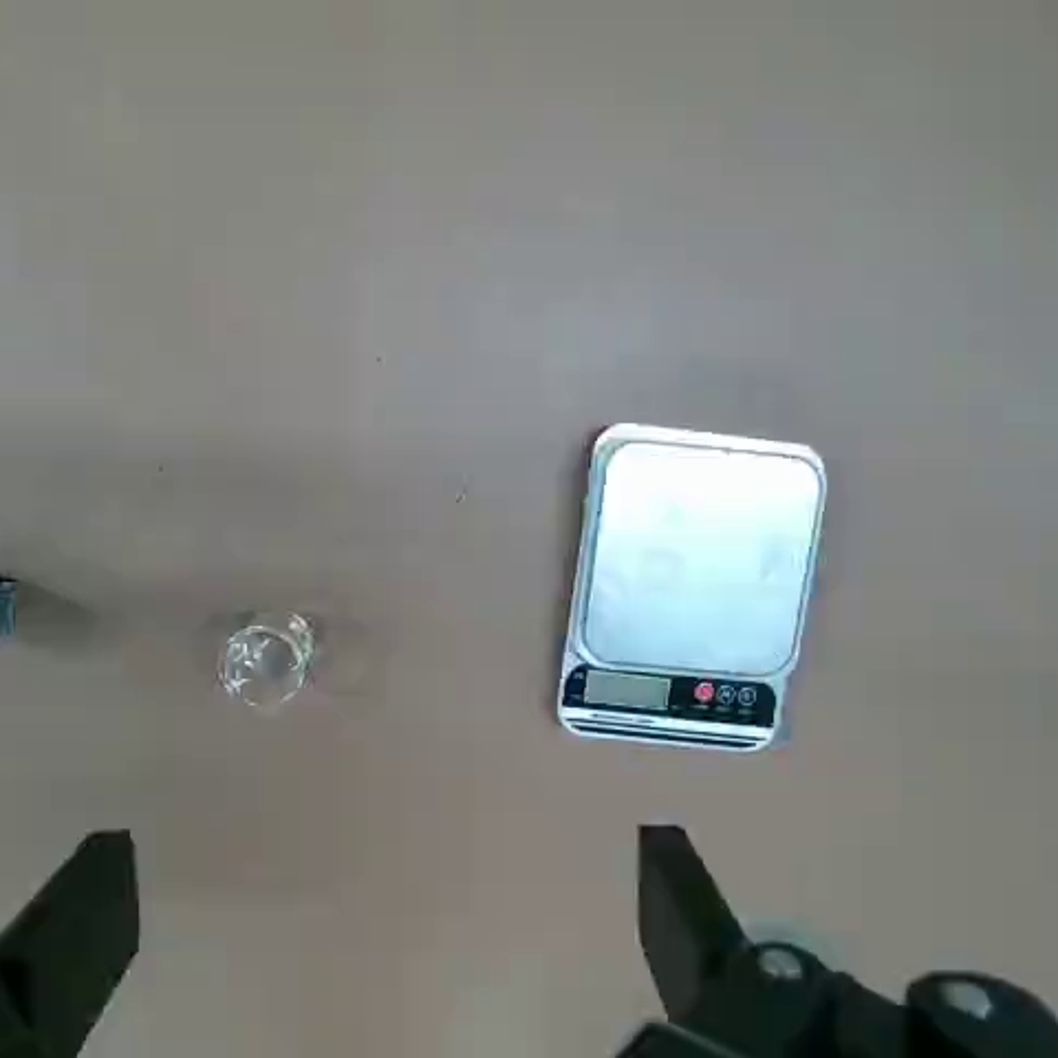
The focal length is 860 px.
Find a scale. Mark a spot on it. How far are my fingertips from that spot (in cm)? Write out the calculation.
Where the fingertips would meet: at (394, 832), depth ≈ 15.6 cm
Scale: at (699, 534), depth ≈ 52.3 cm
Forward = object depth − fingertip depth = 52.3 − 15.6 = 36.7 cm
Right of the fingertips ≈ 16.7 cm
Down from the fingertips ≈ -5.4 cm
Straight-line distance = √(forward² + right² + down²) = √(36.7² + 16.7² + (-5.4)²) = 40.7 cm
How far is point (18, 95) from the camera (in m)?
0.506
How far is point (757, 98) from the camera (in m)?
0.515
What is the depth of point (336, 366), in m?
0.534
